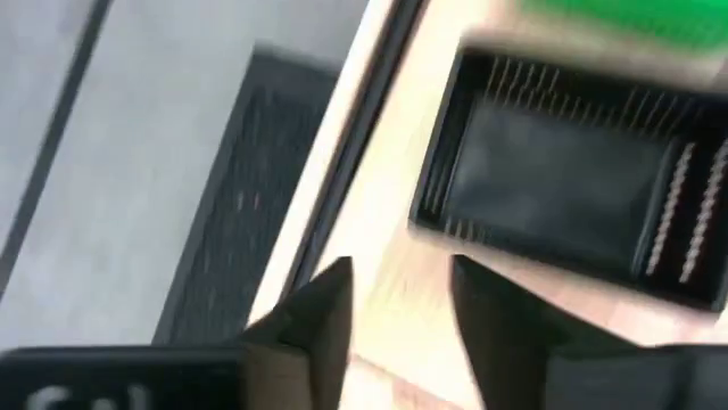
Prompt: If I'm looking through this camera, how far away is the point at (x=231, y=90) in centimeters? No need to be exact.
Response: Maybe 126 cm.

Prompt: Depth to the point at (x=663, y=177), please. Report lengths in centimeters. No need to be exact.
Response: It's roughly 24 cm from the lens.

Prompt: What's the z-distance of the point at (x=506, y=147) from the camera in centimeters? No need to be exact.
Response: Maybe 26 cm.

